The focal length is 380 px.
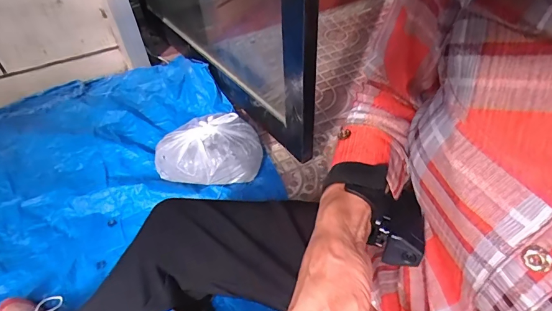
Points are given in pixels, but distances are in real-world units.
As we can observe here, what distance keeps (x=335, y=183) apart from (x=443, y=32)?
13.7cm

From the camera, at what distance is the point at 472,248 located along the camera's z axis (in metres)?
0.217

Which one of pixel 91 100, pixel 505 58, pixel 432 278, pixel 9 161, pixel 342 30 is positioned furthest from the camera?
pixel 342 30

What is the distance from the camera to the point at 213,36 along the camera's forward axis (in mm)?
1456

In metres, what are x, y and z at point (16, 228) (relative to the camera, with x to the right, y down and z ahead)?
(-0.633, 0.178, 0.928)

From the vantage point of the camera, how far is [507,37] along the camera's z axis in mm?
196

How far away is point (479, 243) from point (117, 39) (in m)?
1.274

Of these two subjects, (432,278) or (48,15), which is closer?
(432,278)

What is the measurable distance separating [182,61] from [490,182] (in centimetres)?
113.7

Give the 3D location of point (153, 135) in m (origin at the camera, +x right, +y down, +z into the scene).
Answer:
(-0.359, -0.057, 1.110)

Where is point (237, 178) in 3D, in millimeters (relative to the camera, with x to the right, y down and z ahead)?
(-98, 60, 975)

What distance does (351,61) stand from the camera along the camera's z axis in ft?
4.629

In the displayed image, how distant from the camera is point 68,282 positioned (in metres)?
0.817

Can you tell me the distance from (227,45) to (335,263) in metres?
1.262

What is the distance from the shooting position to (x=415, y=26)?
0.288 meters

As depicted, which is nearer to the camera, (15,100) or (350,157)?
(350,157)

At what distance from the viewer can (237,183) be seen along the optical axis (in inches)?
38.37

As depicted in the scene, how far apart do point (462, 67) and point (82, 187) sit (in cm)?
99.1

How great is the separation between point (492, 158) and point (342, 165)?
0.136m

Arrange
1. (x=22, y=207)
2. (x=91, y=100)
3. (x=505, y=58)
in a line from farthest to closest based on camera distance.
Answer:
(x=91, y=100), (x=22, y=207), (x=505, y=58)

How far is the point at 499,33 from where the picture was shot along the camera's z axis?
0.198 metres

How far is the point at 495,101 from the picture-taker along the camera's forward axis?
20.1cm

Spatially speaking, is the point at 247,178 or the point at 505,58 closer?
the point at 505,58
